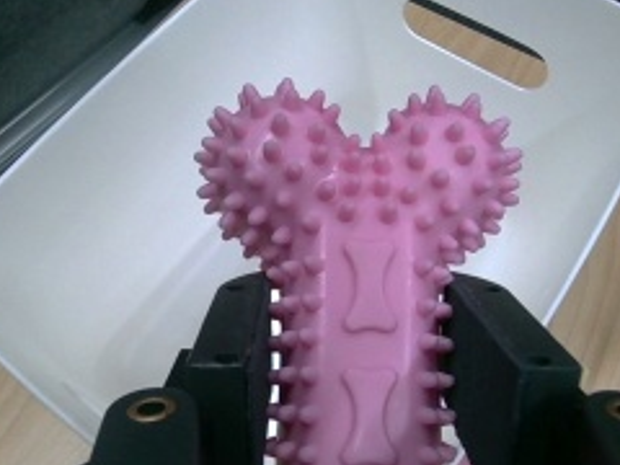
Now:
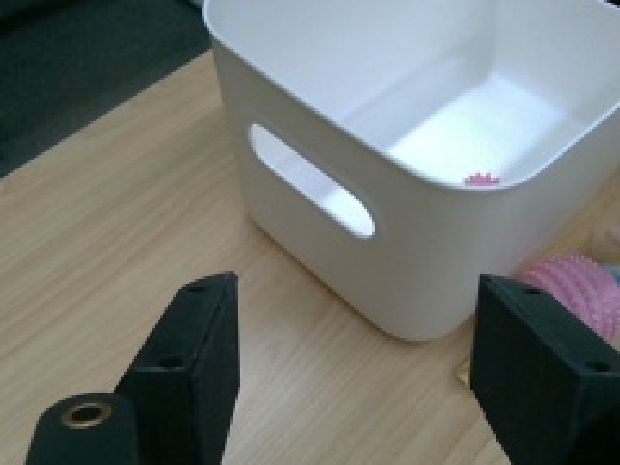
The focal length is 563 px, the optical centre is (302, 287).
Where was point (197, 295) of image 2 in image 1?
on the gripper
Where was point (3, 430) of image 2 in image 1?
out of view
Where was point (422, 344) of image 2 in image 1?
out of view
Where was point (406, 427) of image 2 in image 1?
out of view
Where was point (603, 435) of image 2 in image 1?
on the gripper
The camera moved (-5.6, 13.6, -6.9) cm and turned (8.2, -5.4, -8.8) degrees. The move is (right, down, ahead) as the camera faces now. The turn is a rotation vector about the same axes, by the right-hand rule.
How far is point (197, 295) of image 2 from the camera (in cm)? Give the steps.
In image 1: it moves with the camera, so can't triangulate
Depth by eye ≈ 9.6 cm
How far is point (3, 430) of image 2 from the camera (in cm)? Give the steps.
In image 1: out of view, so can't triangulate
Depth by eye ≈ 30.5 cm
